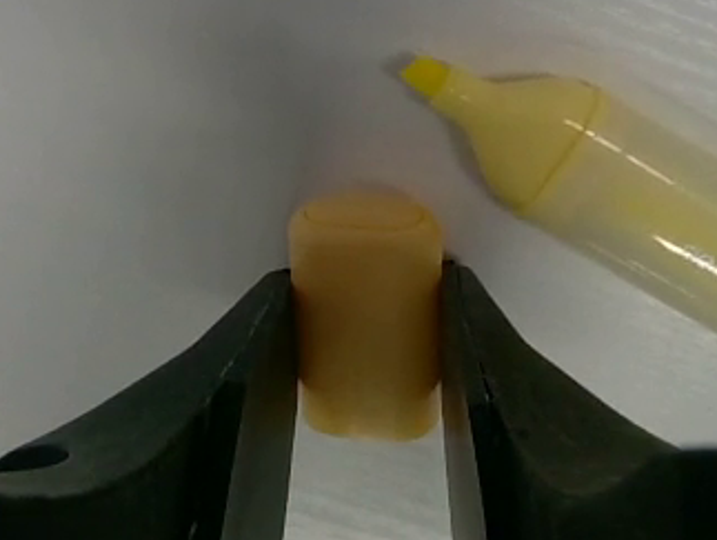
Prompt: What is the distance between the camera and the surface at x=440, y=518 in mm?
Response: 179 millimetres

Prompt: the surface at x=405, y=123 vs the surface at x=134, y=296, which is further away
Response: The surface at x=134, y=296

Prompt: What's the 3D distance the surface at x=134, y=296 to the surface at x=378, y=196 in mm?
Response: 51 millimetres

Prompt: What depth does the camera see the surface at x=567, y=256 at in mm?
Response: 146 millimetres

